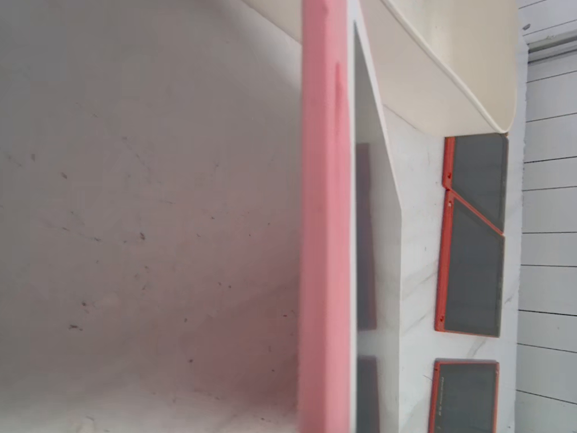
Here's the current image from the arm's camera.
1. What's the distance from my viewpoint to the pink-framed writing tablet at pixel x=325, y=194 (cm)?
6.1 centimeters.
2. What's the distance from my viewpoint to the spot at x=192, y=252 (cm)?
19.3 centimeters.
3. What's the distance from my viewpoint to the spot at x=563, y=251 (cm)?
64.3 centimeters.
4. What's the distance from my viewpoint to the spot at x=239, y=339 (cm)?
21.1 centimeters.
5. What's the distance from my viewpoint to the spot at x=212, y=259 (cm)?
20.2 centimeters.
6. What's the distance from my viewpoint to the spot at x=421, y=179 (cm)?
38.0 centimeters.
